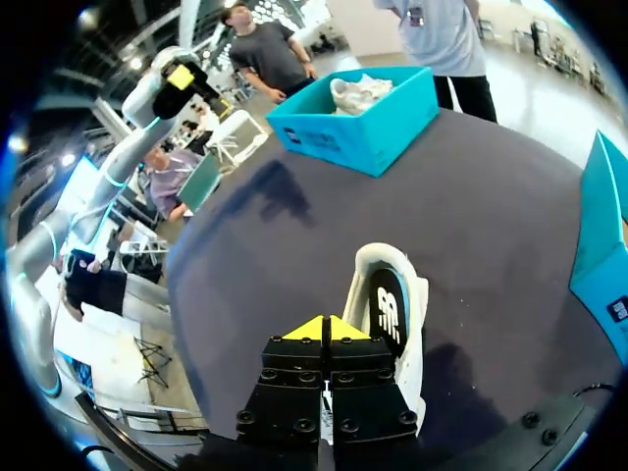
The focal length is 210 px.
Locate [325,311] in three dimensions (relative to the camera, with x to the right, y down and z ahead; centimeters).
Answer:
(-0.4, 10.5, 29.7)

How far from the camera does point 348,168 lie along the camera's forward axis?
435mm

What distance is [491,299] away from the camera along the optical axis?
0.200 m

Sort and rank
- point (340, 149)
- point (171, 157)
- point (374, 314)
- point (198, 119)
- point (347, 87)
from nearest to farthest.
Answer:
1. point (374, 314)
2. point (340, 149)
3. point (347, 87)
4. point (171, 157)
5. point (198, 119)

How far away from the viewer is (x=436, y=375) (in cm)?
19.0

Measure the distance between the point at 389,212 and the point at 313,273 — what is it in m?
0.163

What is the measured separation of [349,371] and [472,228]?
29.1cm

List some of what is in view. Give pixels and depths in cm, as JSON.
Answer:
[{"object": "dark insole", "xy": [385, 305], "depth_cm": 19.8}]

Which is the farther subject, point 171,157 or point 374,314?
point 171,157

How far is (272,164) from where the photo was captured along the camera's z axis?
23.74 inches

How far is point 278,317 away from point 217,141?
2131mm

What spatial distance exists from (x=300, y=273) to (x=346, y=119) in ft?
0.891

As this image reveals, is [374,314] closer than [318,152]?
Yes

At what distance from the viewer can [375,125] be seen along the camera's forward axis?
1.004 feet

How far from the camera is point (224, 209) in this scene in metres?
0.602

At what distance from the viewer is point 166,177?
47.50 inches

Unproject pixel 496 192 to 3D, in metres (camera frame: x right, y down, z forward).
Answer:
(0.287, -0.082, 0.259)

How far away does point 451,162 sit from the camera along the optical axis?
0.327 metres
